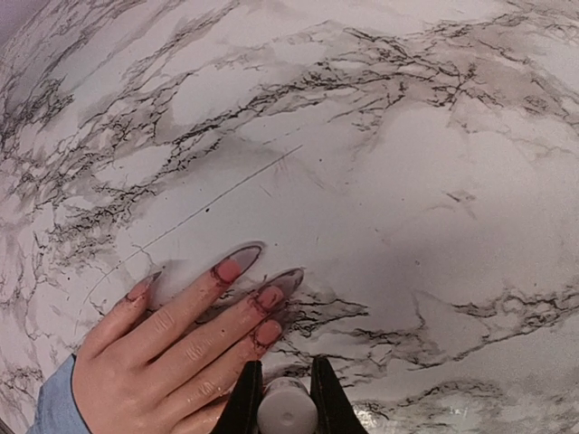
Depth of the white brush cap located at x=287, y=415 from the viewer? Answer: Estimated at 6.3 cm.
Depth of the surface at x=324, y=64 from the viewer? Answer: Estimated at 16.1 cm.
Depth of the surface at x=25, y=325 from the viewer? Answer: Estimated at 21.8 cm.
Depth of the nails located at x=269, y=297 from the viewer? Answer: Estimated at 13.9 cm.
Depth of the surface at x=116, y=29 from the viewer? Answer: Estimated at 24.6 cm.
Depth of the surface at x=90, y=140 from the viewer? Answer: Estimated at 21.9 cm.
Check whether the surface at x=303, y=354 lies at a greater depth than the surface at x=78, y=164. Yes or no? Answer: no
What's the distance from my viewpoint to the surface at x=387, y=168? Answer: Somewhere near 14.1 cm.
